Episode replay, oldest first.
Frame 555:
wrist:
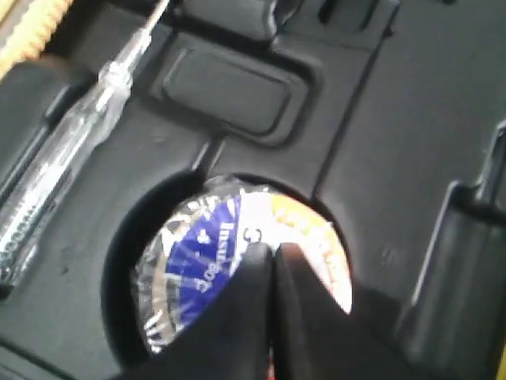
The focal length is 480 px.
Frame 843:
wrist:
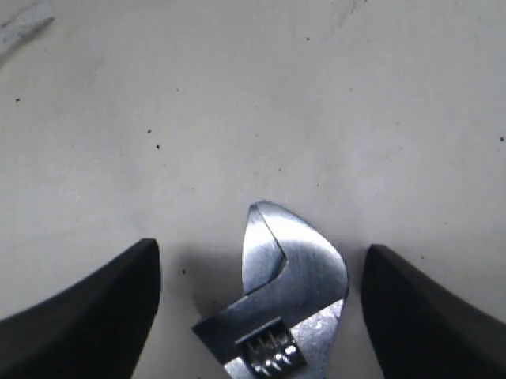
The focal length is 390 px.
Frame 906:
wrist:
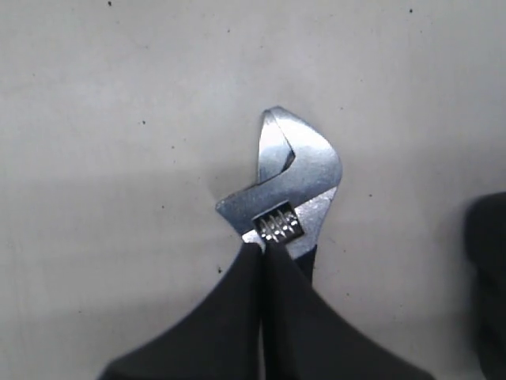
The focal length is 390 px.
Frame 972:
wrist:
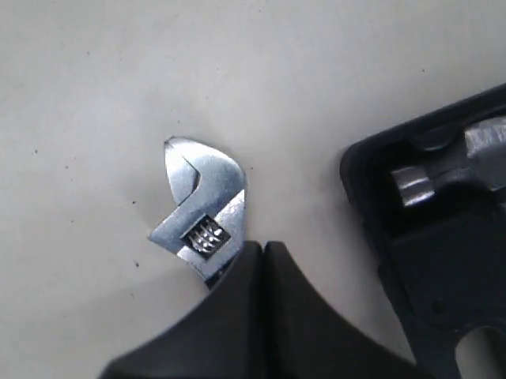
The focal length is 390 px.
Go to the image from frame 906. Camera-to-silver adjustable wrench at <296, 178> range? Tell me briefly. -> Maybe 0.155 meters.
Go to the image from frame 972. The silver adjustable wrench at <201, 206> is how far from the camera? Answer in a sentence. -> The camera is 0.177 meters from the silver adjustable wrench at <201, 206>.
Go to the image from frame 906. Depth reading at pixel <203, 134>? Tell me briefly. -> It's about 0.153 meters away.
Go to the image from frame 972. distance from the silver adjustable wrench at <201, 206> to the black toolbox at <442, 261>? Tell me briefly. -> Estimated: 0.103 meters.
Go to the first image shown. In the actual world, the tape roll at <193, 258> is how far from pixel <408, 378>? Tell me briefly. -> Around 0.063 meters, point to point.
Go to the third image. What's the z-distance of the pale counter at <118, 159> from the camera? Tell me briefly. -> 0.151 meters.
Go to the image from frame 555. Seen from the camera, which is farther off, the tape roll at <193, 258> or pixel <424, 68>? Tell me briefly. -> The farther one is pixel <424, 68>.
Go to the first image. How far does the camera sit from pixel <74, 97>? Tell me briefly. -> Pixel <74, 97> sits about 0.149 meters away.
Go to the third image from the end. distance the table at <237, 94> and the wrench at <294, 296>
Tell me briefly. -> 0.070 meters
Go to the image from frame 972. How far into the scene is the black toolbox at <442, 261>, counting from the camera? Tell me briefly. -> That's 0.156 meters.
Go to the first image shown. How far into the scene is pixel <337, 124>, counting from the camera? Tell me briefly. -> Close to 0.146 meters.
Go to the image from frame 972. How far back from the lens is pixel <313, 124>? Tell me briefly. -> That's 0.178 meters.
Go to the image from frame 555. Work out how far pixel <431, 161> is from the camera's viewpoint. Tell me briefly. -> That's 0.134 meters.
